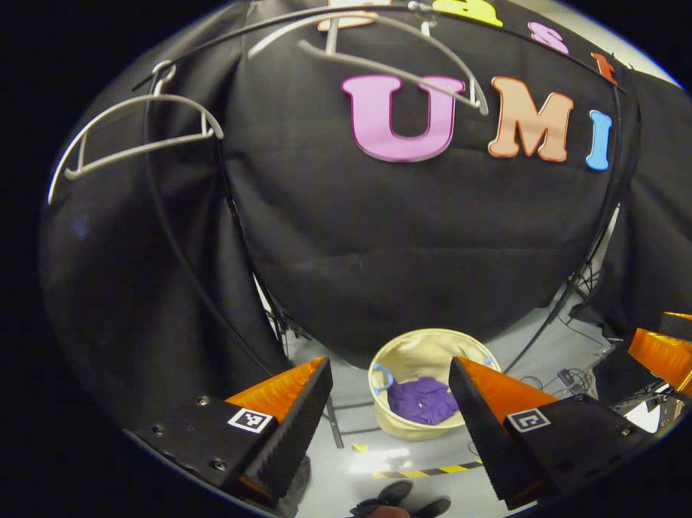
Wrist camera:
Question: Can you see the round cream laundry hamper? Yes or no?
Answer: Yes.

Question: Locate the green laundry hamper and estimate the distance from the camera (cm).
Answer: Green laundry hamper not visible.

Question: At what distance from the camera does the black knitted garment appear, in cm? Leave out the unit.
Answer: No black knitted garment in view.

